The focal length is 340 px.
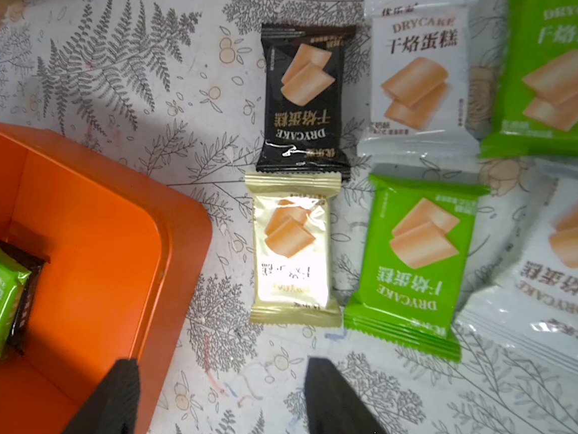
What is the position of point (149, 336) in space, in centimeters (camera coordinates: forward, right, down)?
(18.5, -7.9, 6.3)

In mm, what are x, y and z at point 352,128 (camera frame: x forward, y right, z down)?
(201, 34, -48)

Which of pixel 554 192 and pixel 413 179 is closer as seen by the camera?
pixel 554 192

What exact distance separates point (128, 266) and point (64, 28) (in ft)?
0.617

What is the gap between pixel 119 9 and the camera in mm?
224

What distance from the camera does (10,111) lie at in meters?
0.253

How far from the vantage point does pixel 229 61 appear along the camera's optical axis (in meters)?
0.211

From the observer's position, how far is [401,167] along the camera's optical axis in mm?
199

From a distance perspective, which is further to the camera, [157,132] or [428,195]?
[157,132]

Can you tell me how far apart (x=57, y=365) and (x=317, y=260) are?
23.7 cm

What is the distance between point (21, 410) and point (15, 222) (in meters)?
0.139

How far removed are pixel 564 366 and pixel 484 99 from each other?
120 mm

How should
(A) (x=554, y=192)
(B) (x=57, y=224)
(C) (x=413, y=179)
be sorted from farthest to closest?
(B) (x=57, y=224), (C) (x=413, y=179), (A) (x=554, y=192)

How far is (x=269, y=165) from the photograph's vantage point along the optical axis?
202 mm

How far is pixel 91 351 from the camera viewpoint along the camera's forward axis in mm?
252

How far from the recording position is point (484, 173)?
0.193 metres

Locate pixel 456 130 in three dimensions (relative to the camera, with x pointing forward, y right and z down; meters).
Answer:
(0.179, 0.078, -0.040)

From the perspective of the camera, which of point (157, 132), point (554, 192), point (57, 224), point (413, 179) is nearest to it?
point (554, 192)

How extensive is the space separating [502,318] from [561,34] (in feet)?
0.401

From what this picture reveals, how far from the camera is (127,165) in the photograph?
0.766 feet

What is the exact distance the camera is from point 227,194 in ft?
0.722

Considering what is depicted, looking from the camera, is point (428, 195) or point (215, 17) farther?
point (215, 17)

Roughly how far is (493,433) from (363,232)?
11.0cm
